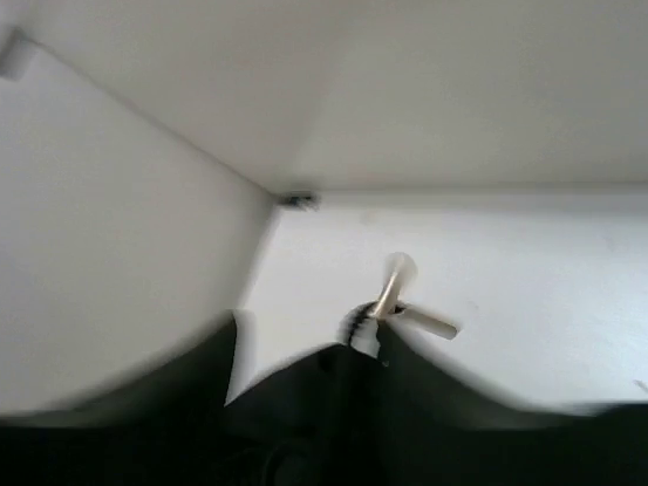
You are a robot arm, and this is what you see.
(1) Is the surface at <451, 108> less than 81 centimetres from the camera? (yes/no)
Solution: Yes
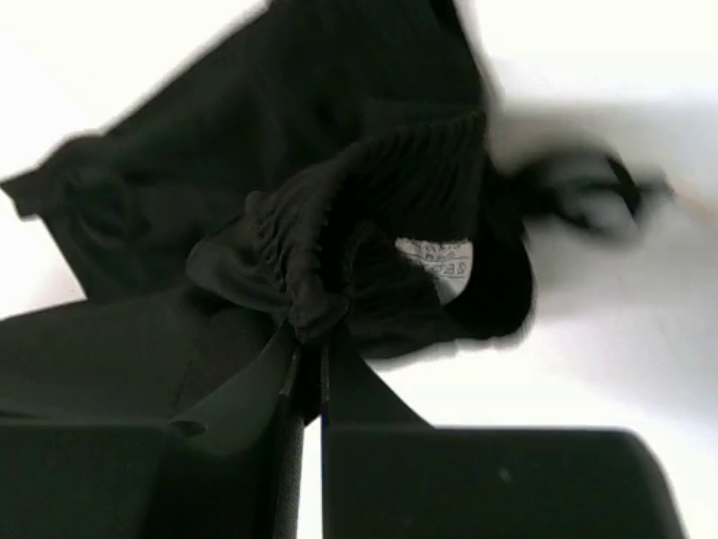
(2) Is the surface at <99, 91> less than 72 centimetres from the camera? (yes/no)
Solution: Yes
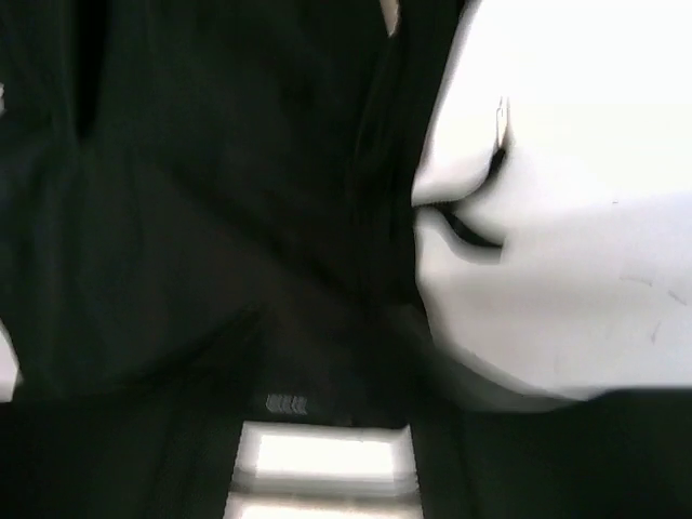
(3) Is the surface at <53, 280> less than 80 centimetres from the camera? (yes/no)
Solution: Yes
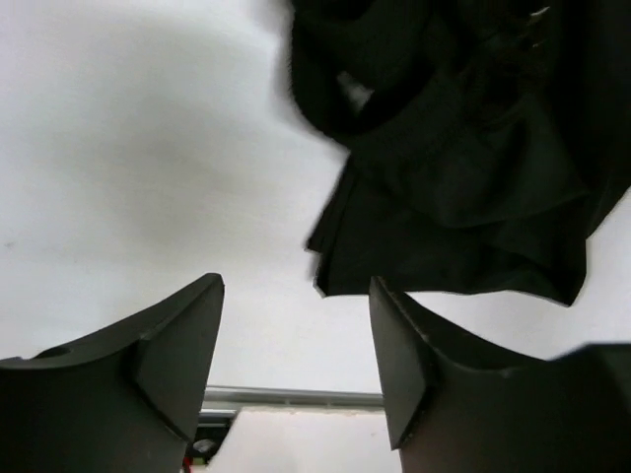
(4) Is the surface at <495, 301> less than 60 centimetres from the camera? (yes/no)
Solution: Yes
